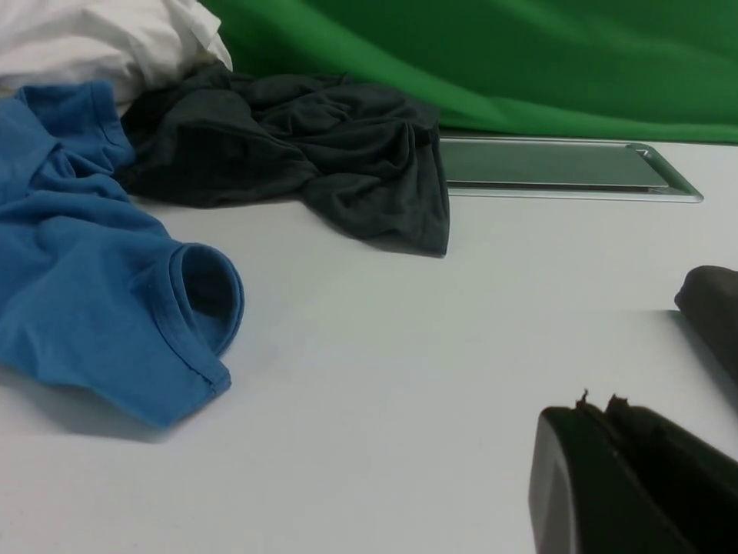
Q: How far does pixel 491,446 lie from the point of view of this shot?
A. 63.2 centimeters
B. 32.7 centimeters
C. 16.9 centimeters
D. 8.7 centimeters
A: B. 32.7 centimeters
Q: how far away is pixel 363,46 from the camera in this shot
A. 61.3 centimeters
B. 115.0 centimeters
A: A. 61.3 centimeters
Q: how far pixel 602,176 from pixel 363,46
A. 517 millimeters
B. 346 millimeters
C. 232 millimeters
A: C. 232 millimeters
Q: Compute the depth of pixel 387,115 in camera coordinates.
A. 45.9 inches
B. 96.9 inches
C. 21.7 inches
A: C. 21.7 inches
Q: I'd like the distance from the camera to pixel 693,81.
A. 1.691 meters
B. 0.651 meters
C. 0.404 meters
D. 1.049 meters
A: B. 0.651 meters
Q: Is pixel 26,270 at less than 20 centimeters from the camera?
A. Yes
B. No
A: B. No
